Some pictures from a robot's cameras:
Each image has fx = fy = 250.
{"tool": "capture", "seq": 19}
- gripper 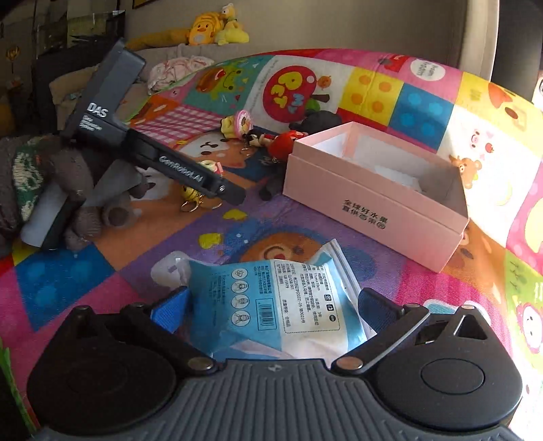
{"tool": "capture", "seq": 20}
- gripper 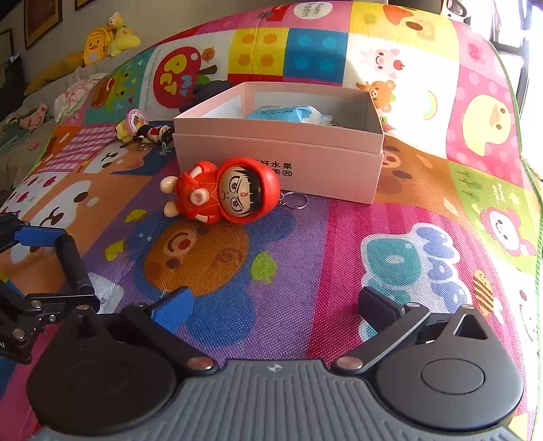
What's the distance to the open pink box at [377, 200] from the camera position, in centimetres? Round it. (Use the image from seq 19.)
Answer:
Around 23 centimetres.
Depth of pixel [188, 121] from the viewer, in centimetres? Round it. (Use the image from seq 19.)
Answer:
51 centimetres or so.
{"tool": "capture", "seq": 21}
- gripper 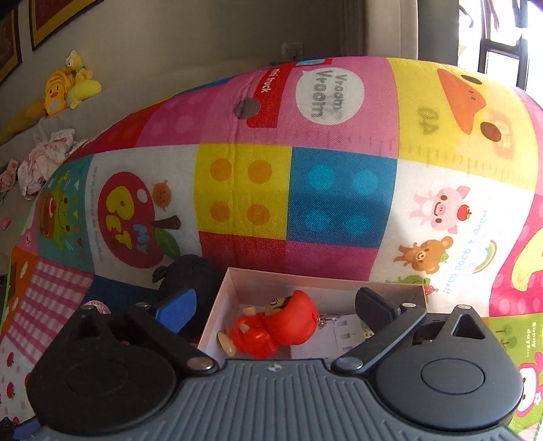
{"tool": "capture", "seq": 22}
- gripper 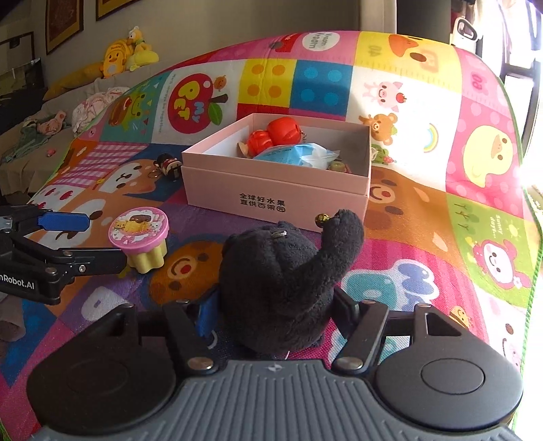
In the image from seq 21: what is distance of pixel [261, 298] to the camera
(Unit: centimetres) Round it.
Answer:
The camera is 26 centimetres from pixel [261, 298].
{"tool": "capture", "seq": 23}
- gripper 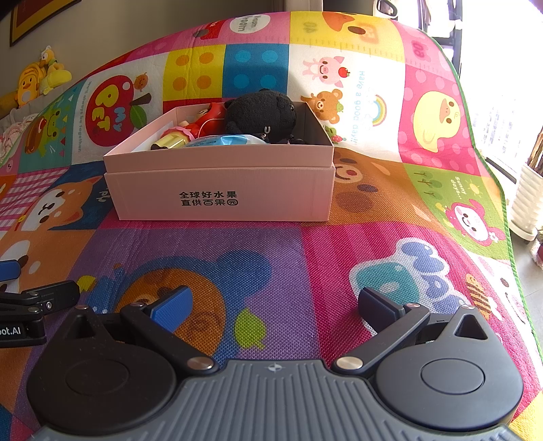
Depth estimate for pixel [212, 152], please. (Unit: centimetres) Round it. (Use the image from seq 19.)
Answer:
Its depth is about 38 centimetres.
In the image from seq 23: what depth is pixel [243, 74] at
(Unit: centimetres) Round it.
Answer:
That's 34 centimetres.
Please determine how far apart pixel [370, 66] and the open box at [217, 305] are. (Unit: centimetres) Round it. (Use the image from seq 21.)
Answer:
My estimate is 30 centimetres.
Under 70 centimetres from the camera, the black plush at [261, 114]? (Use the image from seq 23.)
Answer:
yes
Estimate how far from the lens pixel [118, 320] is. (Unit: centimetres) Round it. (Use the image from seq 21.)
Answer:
Estimated at 8 centimetres.
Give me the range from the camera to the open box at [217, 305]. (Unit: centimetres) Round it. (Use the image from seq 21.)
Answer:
The camera is 22 centimetres from the open box at [217, 305].
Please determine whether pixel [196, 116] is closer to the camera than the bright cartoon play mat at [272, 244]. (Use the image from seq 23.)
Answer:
no
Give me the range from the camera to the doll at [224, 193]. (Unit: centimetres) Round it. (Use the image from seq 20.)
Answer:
18 centimetres or so.
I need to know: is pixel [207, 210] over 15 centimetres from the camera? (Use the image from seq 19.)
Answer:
yes
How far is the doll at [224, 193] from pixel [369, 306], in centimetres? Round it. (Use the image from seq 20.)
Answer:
About 13 centimetres apart.
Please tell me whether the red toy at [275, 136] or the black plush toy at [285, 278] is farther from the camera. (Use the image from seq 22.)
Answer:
The red toy is deeper.
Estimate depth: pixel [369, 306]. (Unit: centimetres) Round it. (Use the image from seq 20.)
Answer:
Its depth is about 11 centimetres.
